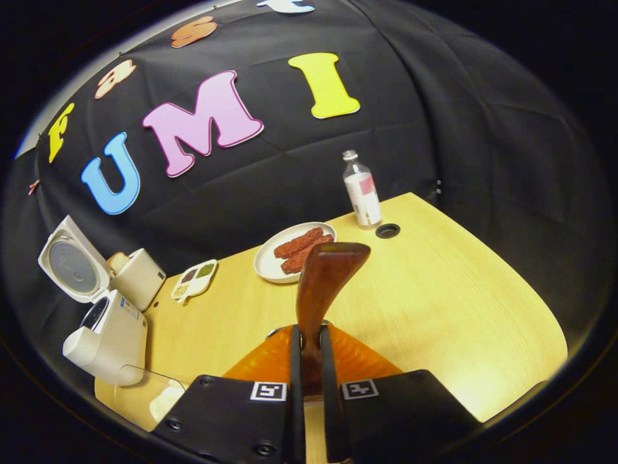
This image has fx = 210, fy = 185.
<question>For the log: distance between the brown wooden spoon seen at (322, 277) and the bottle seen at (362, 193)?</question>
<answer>33.5 centimeters</answer>
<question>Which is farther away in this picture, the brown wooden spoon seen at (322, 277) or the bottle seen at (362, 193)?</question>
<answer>the bottle</answer>
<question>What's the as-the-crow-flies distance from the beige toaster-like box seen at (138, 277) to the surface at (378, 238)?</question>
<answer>72.8 centimeters</answer>
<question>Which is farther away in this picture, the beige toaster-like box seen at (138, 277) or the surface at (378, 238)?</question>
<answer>the beige toaster-like box seen at (138, 277)</answer>
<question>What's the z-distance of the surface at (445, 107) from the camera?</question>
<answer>44.4 centimeters</answer>
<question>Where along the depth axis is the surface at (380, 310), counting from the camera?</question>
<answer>25.5 centimeters</answer>
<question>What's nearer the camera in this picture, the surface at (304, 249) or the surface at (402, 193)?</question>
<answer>the surface at (304, 249)</answer>
